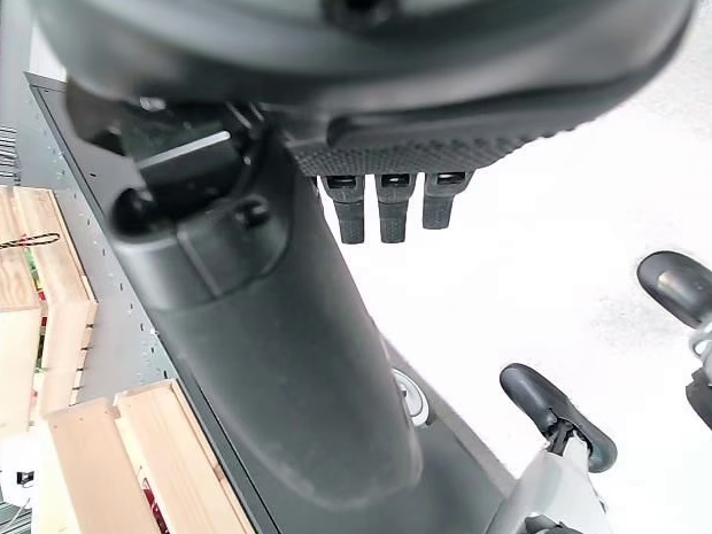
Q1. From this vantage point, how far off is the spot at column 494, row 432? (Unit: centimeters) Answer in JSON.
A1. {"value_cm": 60.9}

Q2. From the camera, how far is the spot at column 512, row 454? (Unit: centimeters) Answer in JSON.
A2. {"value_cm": 59.4}

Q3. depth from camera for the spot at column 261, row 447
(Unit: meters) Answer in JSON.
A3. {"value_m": 0.076}

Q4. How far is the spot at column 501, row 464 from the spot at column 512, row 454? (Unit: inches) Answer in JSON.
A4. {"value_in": 1.2}

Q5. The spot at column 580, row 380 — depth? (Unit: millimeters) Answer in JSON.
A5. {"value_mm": 544}

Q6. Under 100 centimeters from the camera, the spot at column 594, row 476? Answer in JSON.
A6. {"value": true}

